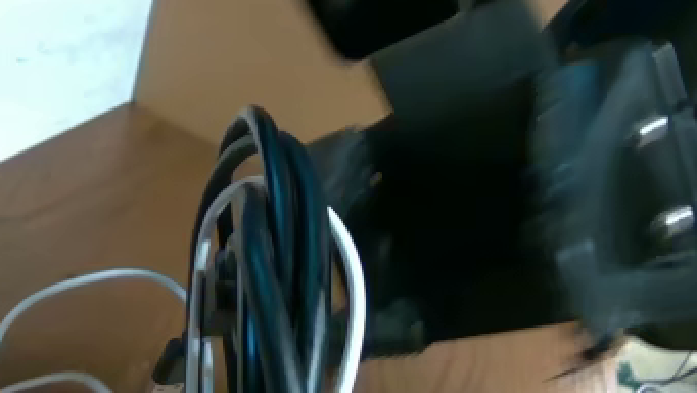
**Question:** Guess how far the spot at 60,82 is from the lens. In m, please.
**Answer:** I'd say 0.816 m.

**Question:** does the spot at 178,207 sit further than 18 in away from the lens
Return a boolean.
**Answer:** True

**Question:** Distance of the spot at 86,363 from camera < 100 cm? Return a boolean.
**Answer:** True

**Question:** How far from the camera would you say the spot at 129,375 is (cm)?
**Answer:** I'd say 57.6 cm.

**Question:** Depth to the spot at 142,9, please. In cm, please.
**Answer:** It's roughly 93.4 cm from the lens.

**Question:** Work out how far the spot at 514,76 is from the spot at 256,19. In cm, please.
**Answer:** I'd say 78.7 cm.

